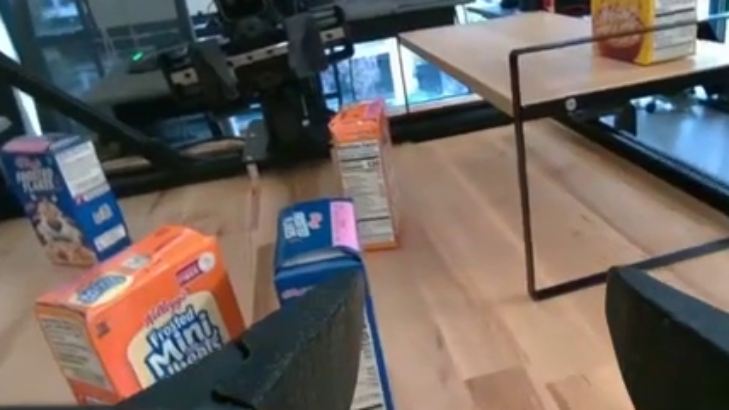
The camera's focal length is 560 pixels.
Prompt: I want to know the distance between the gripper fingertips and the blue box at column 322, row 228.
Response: roughly 0.175 metres

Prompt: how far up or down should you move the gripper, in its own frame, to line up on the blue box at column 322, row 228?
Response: down: 0.055 metres

